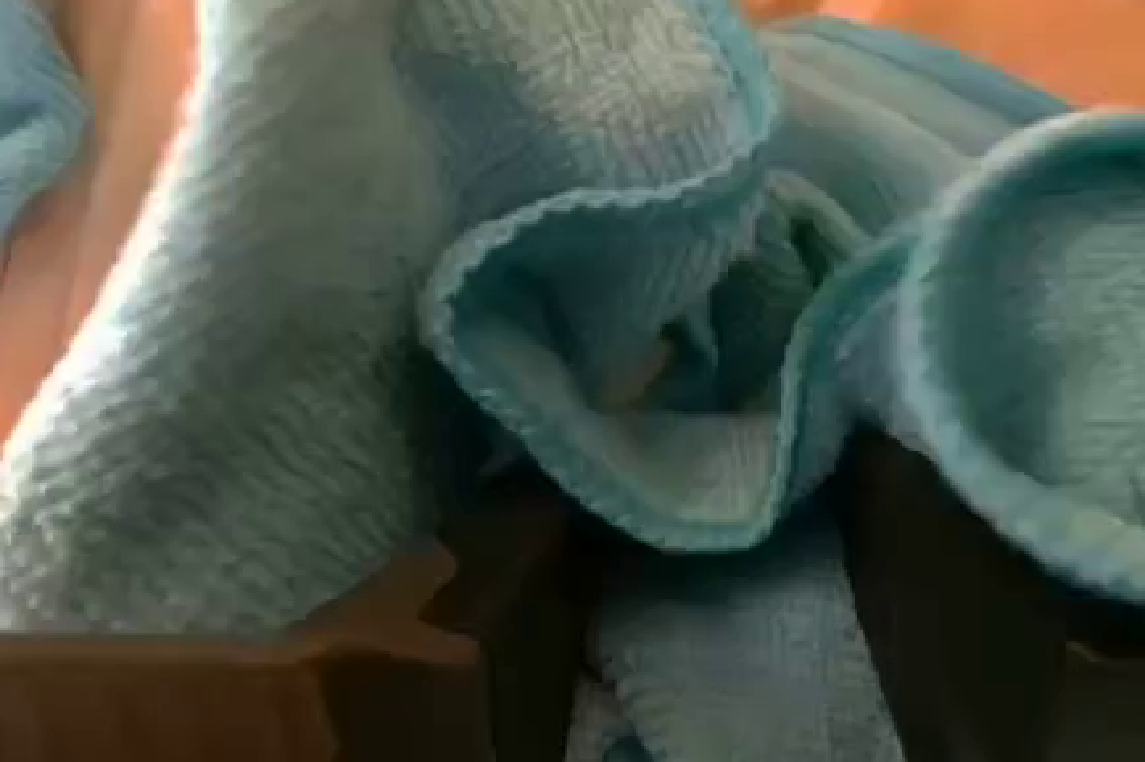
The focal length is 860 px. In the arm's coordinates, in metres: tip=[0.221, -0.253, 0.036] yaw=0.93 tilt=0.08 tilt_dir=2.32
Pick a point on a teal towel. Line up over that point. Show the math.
Teal towel: at (671, 341)
Going straight down, the gripper lands at: (729, 470)
Offset right in the picture ~ -0.008 m
Offset up in the picture ~ 0.020 m
Picture right, in the arm's axes = (cos(yaw), sin(yaw)) = (cos(0.93), sin(0.93)) = (0.598, 0.802)
Picture up, in the arm's axes = (-sin(yaw), cos(yaw)) = (-0.802, 0.598)
Move = offset right * picture right + offset up * picture up = -0.008 * (0.598, 0.802) + 0.020 * (-0.802, 0.598) = (-0.021, 0.006) m
Goal = tip + move = (0.221, -0.253) + (-0.021, 0.006) = (0.200, -0.247) m
Length of the move = sqrt((-0.021)**2 + 0.006**2) = 0.022 m
Lined up already (within 0.02 m)? 0.022 >= 0.02, so no
